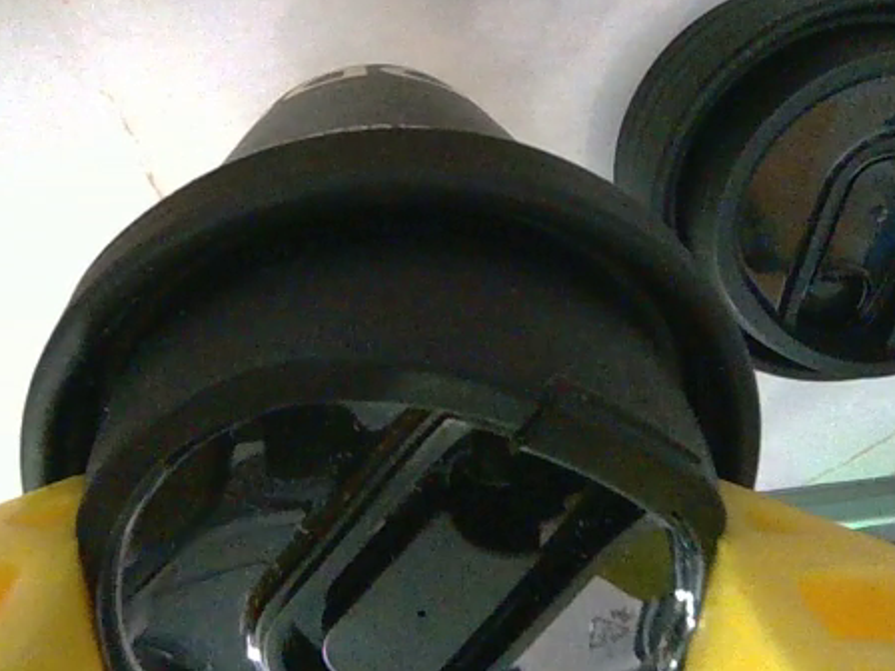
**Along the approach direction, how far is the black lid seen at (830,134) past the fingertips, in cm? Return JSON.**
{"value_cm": 8}

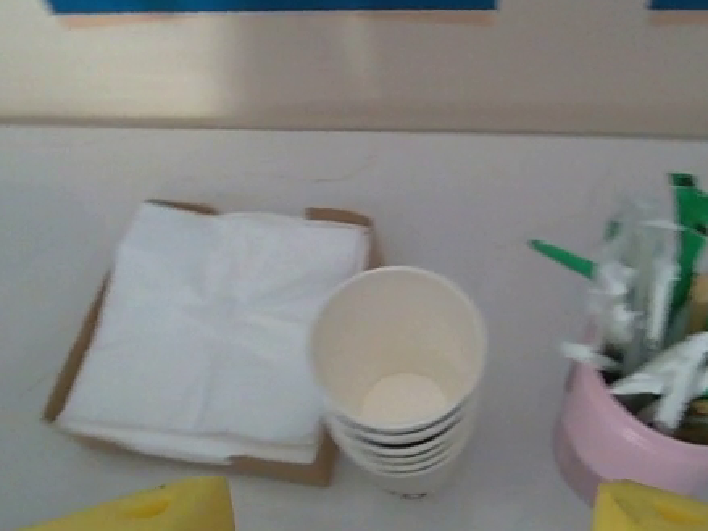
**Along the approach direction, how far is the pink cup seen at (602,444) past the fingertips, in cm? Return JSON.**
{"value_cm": 21}

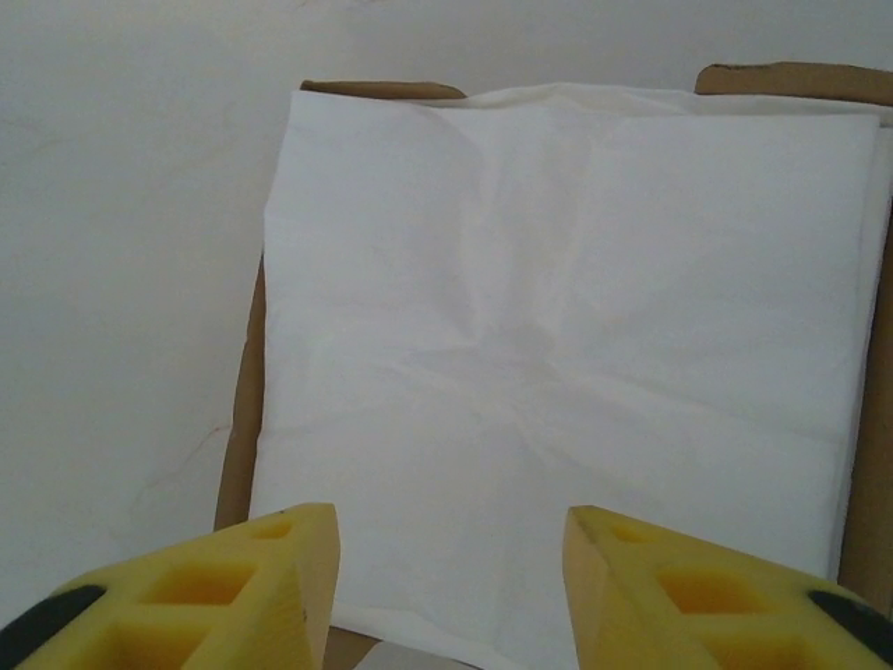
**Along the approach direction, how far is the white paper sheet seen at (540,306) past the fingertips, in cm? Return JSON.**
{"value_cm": 10}

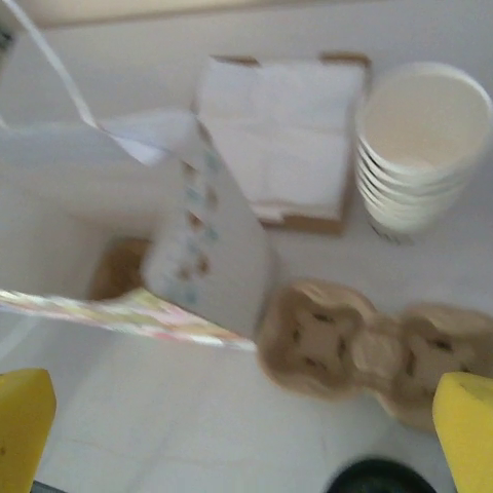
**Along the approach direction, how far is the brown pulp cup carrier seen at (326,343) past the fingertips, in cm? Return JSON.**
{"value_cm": 25}

